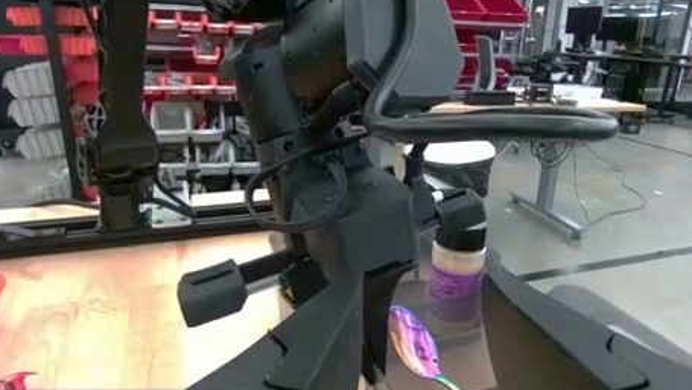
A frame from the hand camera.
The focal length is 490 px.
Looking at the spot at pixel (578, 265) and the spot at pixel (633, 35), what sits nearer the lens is the spot at pixel (578, 265).
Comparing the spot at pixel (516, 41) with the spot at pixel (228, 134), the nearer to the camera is the spot at pixel (228, 134).
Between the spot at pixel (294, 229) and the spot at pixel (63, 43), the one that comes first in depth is the spot at pixel (294, 229).
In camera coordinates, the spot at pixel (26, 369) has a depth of 1.3 feet.
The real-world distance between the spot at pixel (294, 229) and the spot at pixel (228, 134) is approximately 6.9 feet.
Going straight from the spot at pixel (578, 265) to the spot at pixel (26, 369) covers 8.3 feet.
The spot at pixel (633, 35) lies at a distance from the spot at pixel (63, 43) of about 17.9 feet.
